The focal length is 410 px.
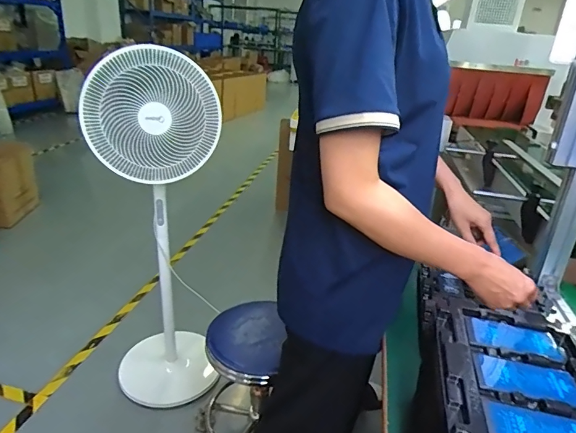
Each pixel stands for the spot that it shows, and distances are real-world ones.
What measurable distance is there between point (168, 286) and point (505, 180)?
4.228ft

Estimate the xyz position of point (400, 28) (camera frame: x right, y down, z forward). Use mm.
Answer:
(143, -240, 528)

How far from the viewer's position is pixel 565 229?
78.5 cm

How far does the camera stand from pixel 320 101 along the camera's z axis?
0.522 m

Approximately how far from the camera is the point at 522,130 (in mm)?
2203

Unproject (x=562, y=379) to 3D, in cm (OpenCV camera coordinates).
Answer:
(25.6, 15.2, 38.6)

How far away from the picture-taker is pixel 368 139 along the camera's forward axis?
0.548m

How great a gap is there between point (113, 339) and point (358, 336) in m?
1.268

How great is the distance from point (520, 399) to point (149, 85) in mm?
1088

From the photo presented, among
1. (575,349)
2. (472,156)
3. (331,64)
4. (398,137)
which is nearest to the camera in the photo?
(575,349)

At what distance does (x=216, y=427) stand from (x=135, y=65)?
1.128 meters

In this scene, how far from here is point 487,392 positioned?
0.366 metres

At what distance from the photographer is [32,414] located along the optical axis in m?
1.298

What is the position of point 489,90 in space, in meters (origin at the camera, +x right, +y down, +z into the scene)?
(1.135, -0.710, 2.335)

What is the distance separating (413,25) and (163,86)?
80.3cm

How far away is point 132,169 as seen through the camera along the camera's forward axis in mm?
1105

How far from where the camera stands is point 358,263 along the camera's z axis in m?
0.631

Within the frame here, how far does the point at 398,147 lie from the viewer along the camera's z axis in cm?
61.0

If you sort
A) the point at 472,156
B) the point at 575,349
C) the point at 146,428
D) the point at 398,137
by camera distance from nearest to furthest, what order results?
the point at 575,349, the point at 398,137, the point at 146,428, the point at 472,156

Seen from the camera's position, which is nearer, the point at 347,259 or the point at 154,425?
the point at 347,259

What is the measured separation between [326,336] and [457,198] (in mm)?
386

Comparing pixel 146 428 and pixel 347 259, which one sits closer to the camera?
pixel 347 259

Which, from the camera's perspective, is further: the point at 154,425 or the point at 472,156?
the point at 472,156
